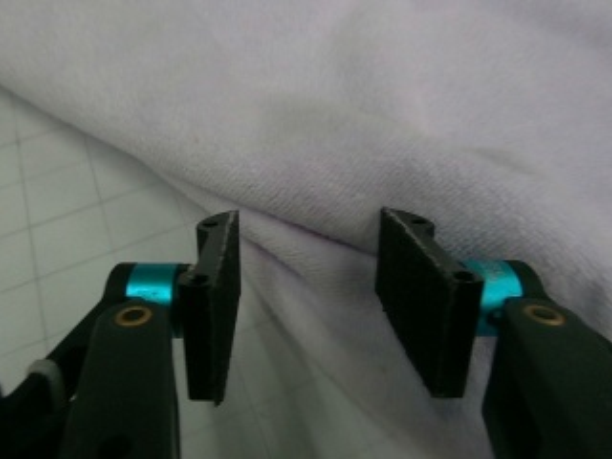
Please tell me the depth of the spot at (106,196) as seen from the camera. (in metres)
0.132 m
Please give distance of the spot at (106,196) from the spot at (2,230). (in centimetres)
3.4 cm
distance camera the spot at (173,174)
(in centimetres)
13.1 cm
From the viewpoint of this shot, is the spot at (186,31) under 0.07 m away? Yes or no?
no
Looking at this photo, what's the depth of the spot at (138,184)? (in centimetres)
13.5 cm
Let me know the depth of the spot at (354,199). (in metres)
0.106 m
